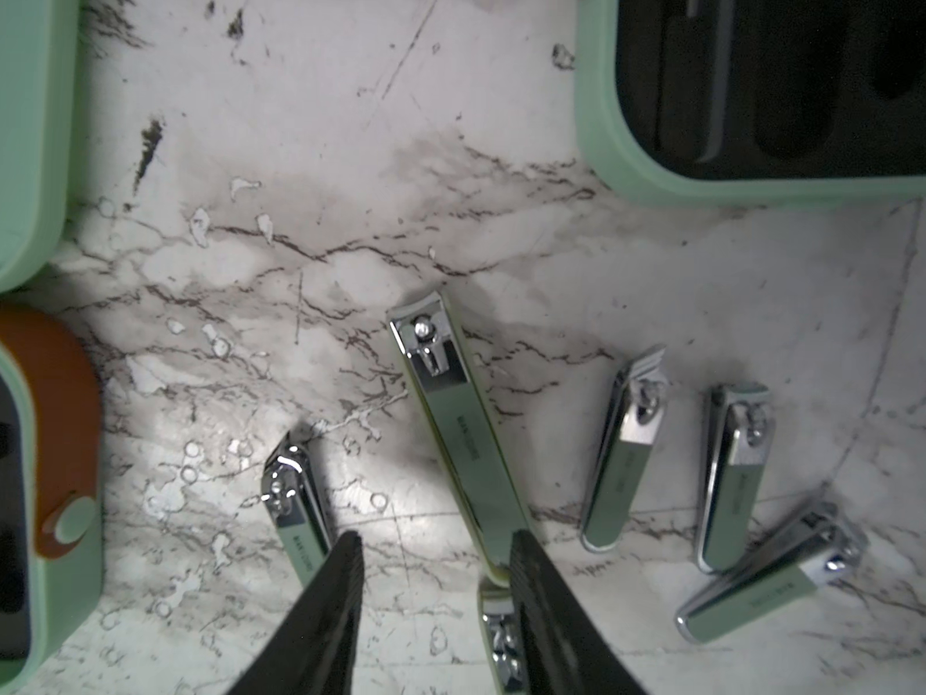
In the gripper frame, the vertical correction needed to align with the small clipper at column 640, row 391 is 2.9 centimeters up.
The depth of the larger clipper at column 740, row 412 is 10.4 centimeters.
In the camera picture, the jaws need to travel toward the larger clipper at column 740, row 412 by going up.
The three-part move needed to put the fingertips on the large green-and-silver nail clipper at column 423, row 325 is 0.5 centimeters to the left, 4.3 centimeters up and 3.3 centimeters forward.
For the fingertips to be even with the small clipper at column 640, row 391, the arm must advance 2.5 centimeters.
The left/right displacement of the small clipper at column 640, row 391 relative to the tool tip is 5.3 centimeters to the right.
